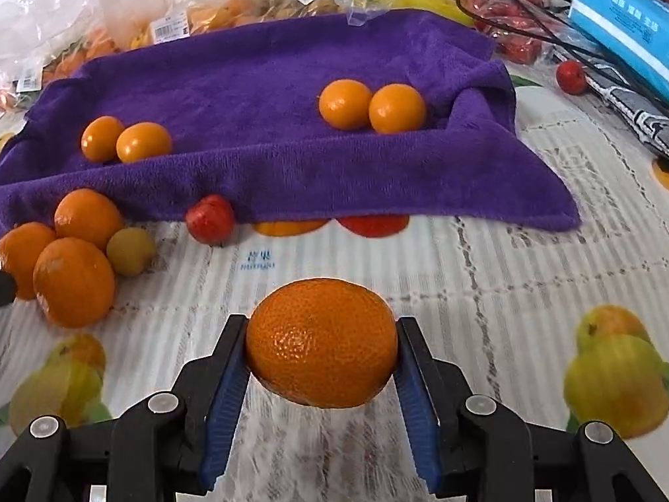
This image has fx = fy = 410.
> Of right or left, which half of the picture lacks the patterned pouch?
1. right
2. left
2
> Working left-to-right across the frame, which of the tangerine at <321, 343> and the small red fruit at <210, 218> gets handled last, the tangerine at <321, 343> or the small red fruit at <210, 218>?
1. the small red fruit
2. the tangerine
2
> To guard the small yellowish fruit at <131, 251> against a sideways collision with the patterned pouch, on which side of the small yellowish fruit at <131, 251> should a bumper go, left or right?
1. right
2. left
1
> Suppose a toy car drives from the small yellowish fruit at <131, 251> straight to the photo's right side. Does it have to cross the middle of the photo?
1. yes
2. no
1
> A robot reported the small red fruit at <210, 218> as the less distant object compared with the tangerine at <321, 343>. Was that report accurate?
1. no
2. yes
1
